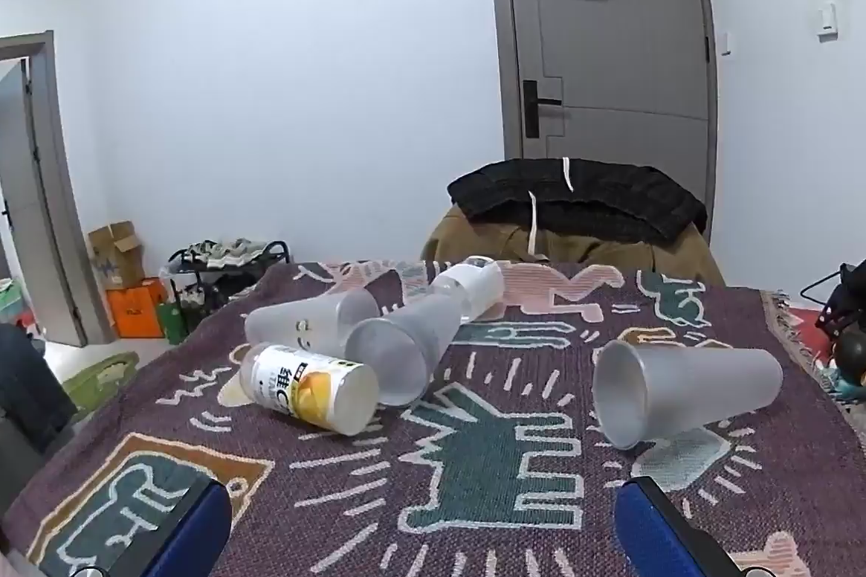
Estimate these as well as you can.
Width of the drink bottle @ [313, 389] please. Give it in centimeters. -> 5.8 centimeters
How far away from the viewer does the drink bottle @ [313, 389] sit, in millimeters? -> 371 millimeters
